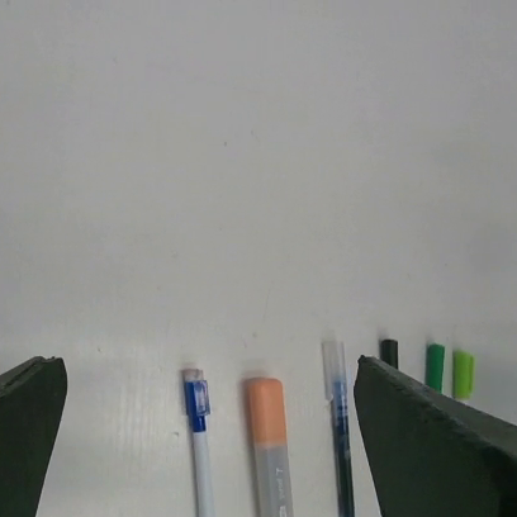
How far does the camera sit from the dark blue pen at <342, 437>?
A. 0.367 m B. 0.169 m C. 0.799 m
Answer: A. 0.367 m
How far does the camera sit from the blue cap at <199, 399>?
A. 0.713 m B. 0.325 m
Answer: B. 0.325 m
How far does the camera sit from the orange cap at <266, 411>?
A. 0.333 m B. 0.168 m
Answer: A. 0.333 m
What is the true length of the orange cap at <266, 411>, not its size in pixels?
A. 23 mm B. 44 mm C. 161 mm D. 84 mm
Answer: B. 44 mm
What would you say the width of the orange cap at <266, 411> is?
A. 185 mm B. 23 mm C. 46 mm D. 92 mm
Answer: B. 23 mm
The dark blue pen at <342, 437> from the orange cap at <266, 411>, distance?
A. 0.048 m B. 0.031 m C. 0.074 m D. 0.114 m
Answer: C. 0.074 m
